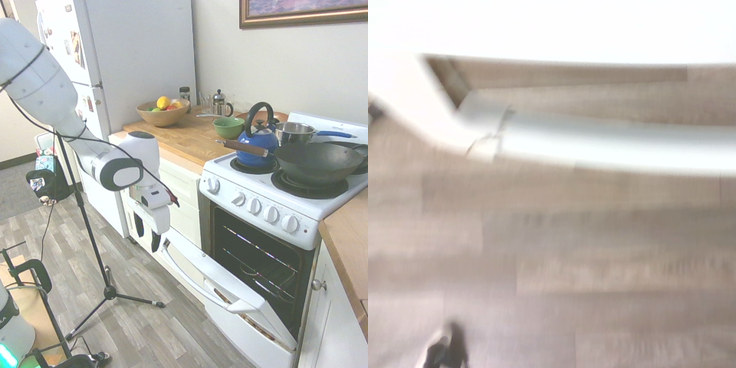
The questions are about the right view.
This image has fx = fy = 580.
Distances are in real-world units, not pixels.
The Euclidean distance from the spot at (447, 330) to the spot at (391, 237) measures 0.173 m.
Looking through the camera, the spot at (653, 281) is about 0.909 m away.
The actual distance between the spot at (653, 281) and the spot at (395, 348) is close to 0.425 m.
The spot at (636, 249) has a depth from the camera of 0.910 m.
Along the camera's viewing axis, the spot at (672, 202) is 0.901 m out.
